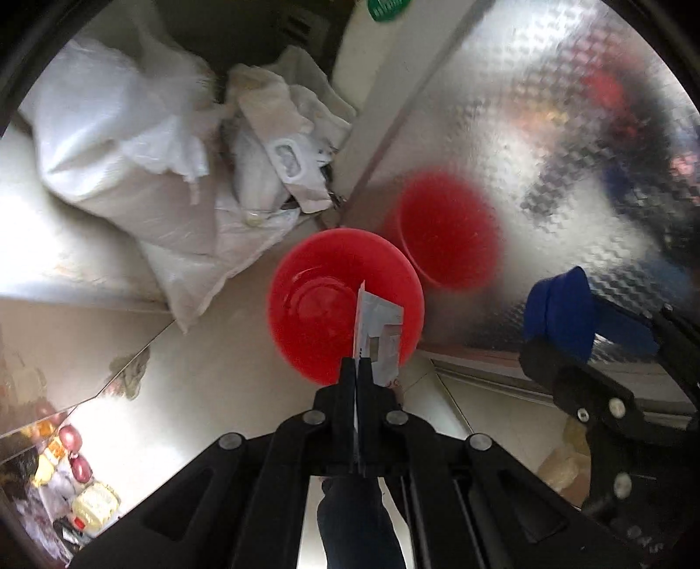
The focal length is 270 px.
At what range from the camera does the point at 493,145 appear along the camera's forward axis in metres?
0.164

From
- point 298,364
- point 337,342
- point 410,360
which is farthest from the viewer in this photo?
point 410,360

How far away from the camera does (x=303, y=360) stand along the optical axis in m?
0.382

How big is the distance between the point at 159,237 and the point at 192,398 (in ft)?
1.284

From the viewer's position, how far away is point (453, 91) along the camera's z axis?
6.10 inches

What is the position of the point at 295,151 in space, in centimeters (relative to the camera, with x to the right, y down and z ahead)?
(-8.1, -19.9, 33.1)

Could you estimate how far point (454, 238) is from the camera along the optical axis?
27.9 centimetres

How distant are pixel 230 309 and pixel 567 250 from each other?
1.916 feet

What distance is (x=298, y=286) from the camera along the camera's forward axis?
0.460 m

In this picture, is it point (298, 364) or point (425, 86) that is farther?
point (298, 364)

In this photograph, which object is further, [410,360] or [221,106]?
[410,360]

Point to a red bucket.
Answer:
[306, 280]

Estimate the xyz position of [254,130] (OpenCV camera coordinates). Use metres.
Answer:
(-0.127, -0.209, 0.278)

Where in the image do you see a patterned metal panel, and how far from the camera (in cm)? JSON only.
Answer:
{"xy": [547, 131], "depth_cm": 11.7}

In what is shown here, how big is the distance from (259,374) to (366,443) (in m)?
0.537

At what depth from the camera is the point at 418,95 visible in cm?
18.1

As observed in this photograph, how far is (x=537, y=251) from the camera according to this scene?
189mm

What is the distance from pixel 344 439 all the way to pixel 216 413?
58.6 cm

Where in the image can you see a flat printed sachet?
[379,339]

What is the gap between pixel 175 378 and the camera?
49.0cm
